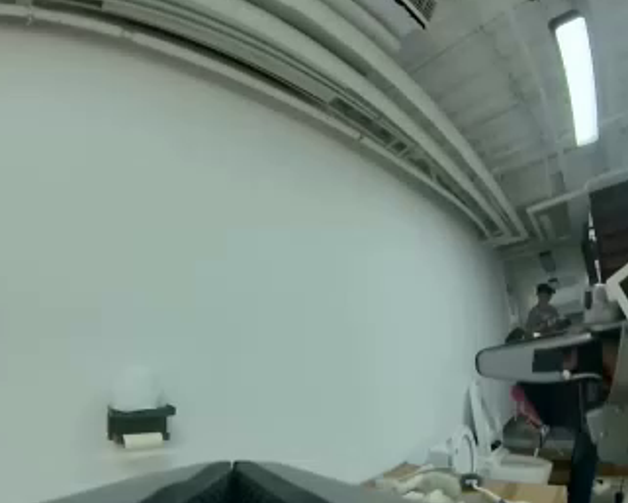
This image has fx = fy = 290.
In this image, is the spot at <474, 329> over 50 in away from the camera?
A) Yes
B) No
A
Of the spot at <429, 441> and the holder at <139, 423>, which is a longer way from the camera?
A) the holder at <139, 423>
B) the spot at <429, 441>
B
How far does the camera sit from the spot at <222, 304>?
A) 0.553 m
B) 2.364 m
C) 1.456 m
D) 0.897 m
D
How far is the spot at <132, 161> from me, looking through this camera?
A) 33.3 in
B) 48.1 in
A
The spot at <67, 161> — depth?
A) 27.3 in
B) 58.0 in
A
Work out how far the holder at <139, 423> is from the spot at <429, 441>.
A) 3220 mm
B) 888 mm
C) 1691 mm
C
